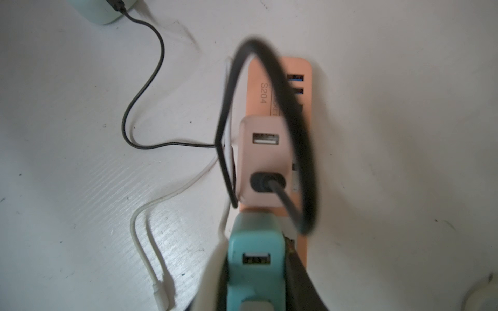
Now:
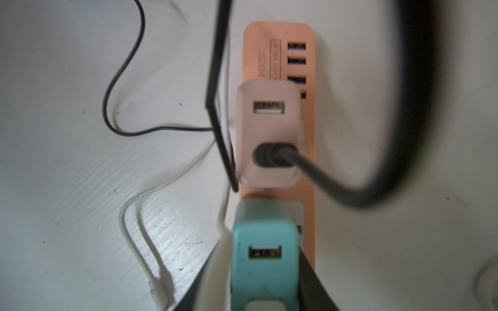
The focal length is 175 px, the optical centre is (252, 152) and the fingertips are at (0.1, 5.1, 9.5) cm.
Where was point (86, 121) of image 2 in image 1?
[106, 134]
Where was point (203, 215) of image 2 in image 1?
[206, 224]
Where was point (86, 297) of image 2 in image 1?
[95, 296]
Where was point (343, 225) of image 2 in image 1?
[337, 240]
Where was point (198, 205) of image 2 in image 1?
[202, 215]
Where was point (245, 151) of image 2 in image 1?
[244, 175]
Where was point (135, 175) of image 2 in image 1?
[146, 184]
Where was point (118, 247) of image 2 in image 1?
[127, 250]
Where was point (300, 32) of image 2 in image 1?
[299, 65]
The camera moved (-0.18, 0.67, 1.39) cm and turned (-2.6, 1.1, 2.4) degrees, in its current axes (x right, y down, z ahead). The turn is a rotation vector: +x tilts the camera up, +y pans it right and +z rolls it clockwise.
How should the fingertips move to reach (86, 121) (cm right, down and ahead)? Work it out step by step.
Same point in image 1: (106, 134)
Lens distortion: small
With the camera's turn undone = (106, 134) rotated by (2.6, -1.1, -2.4) degrees = (99, 132)
Shift in x = 99 - 86 = 13 px
Pixels from centre = 99 - 252 = -153 px
Depth = (focal length · move right - pixels from centre · move ahead) / shift = (175 · (-0.18) - (-153) · 1.39) / 13 = (-31.5 - (-212.67)) / 13 = 181.17 / 13 = 13.9 cm
Right of the camera ≈ -13.3 cm
Down from the camera ≈ -2.3 cm
From the fingertips = (right, down, depth) - fingertips = (-13.3, -2.3, 13.9) - (0.1, 5.1, 9.5) = (-13.4, -7.4, 4.4) cm
Between the fingers? no
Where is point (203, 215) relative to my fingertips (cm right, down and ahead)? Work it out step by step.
Same point in image 1: (206, 224)
Lens distortion: small
With the camera's turn undone = (206, 224) rotated by (2.6, -1.1, -2.4) degrees = (206, 217)
Shift in x = 206 - 203 = 3 px, too small to triangulate
Estimated depth ≈ 14.1 cm
Right of the camera ≈ -4.0 cm
Down from the camera ≈ 4.8 cm
From the fingertips = (right, down, depth) - fingertips = (-4.0, 4.8, 14.1) - (0.1, 5.1, 9.5) = (-4.1, -0.3, 4.6) cm
Between the fingers? no
